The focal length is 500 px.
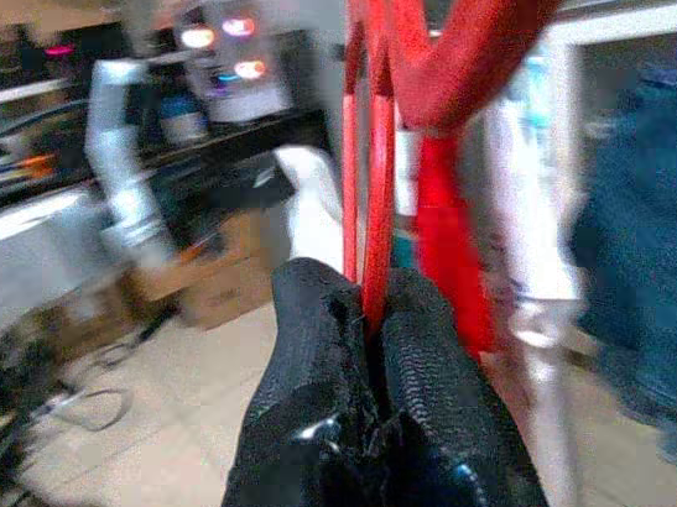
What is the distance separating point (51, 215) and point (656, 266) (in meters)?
0.515

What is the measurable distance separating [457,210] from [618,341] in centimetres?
22.7

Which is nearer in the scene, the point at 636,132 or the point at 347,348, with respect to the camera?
the point at 347,348

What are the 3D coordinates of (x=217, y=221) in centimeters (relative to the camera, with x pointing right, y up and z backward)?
(-6.8, 1.7, -27.5)

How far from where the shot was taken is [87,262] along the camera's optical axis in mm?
283

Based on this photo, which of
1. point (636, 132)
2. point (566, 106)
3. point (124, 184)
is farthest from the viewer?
point (566, 106)

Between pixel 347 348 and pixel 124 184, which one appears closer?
pixel 347 348

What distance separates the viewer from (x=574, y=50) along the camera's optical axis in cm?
89.4

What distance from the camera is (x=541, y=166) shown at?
0.501 meters

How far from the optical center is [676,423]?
48.9cm

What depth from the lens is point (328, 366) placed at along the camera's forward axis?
63mm

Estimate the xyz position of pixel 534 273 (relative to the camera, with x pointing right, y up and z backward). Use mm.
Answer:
(188, -20, -488)

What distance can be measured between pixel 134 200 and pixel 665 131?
439 mm

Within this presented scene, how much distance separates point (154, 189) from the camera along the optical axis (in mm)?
256

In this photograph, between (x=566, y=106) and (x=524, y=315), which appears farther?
(x=566, y=106)

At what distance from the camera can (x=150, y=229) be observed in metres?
0.255

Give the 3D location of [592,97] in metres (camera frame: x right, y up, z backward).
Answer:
(0.469, 0.290, -0.934)

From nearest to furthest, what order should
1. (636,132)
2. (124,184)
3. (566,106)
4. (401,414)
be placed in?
1. (401,414)
2. (124,184)
3. (636,132)
4. (566,106)

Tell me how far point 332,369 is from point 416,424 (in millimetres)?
12

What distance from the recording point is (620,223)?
0.531m

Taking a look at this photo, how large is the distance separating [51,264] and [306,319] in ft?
0.856

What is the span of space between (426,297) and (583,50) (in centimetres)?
98.5

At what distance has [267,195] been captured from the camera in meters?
0.294
